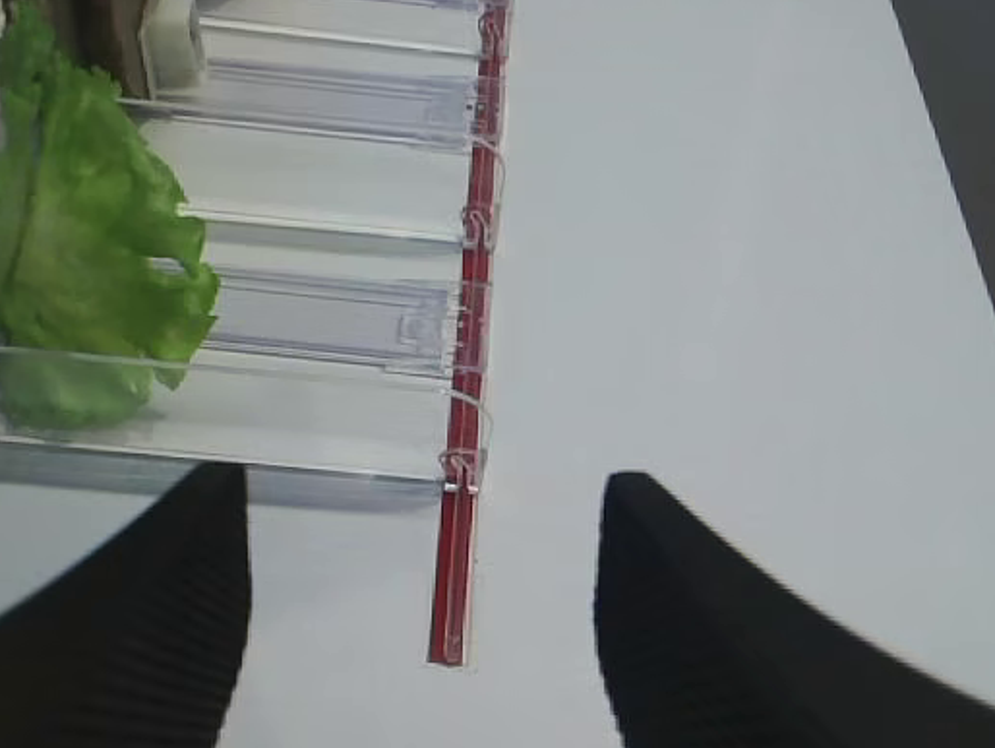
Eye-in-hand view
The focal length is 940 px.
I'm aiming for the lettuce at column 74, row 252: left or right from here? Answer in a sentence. The lateral correction needed for the lettuce at column 74, row 252 is to the left.
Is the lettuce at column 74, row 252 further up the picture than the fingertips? Yes.
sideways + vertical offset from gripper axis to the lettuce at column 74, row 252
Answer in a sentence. The alignment correction needed for the lettuce at column 74, row 252 in the gripper frame is 11.2 cm to the left and 2.1 cm down.
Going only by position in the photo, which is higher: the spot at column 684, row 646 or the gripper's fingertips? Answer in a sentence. The gripper's fingertips are higher in the photo.
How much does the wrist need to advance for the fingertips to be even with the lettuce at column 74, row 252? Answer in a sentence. Measured along the approach axis, the fingertips are short of the lettuce at column 74, row 252 by 18.0 cm.
